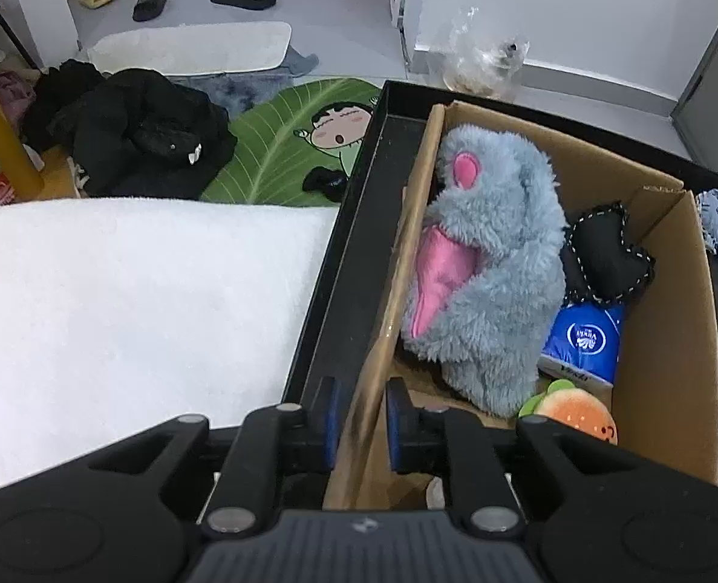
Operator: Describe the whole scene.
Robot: A black gripper is over the edge of an open cardboard box holding a fluffy grey-blue and pink plush item, a black heart-shaped item with white stitching, a blue pack and a small orange and green toy. To the left is a white fabric surface. Behind it, dark clothing, a green leaf-shaped mat with a cartoon character and a white mat lie on the floor, with a clear plastic bag near the wall.
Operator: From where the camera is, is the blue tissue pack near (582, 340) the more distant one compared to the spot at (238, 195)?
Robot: no
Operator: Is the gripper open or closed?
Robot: Slightly open
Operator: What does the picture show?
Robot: A robot gripper is at the edge of a cardboard box of soft toys and other small items, beside a white fabric surface in a room.
